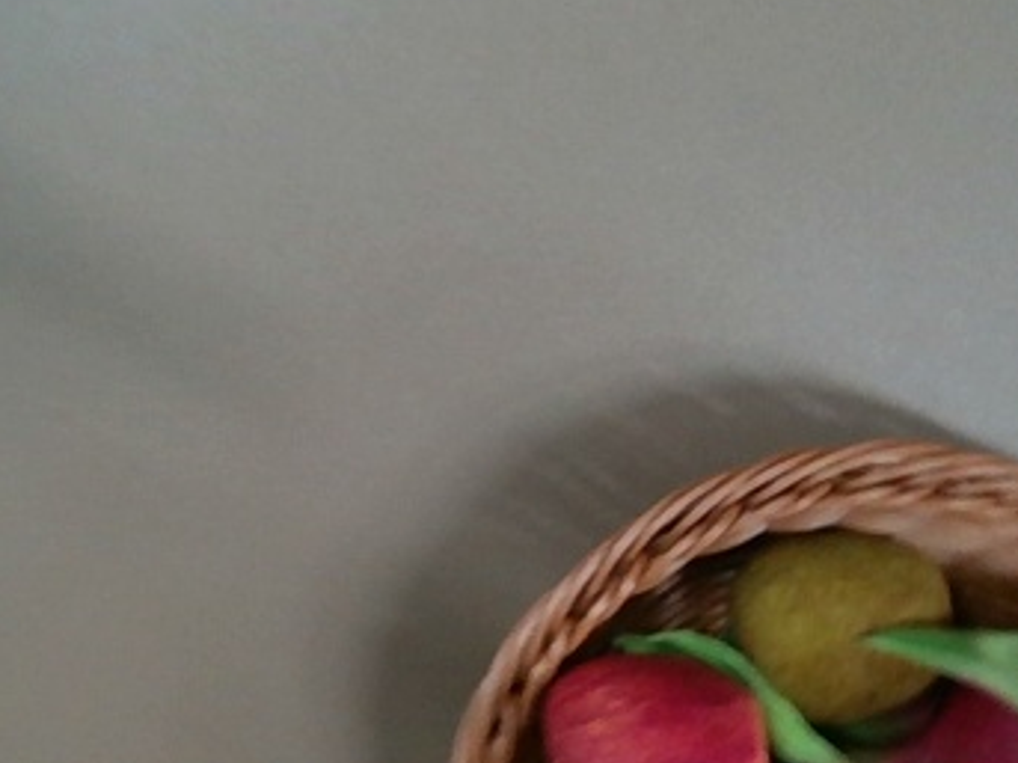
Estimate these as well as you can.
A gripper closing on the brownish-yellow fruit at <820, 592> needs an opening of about 6 cm.
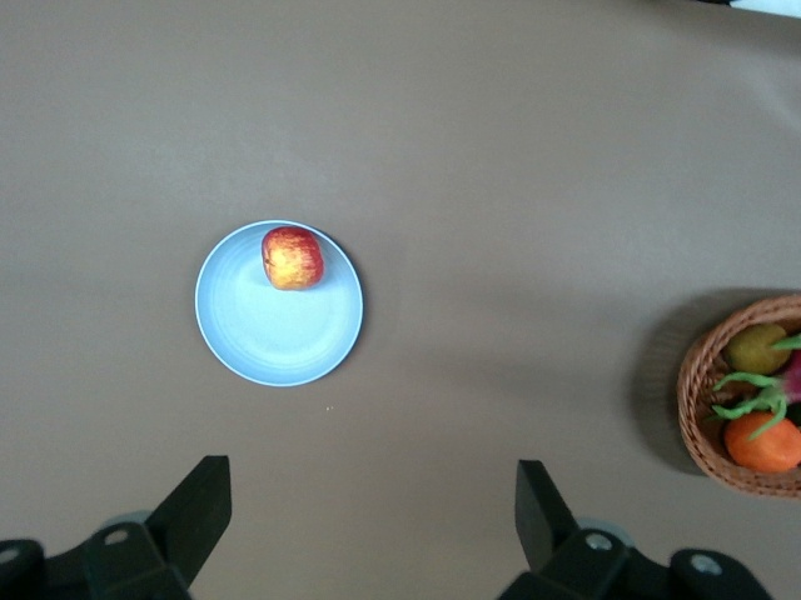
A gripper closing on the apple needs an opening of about 6 cm.
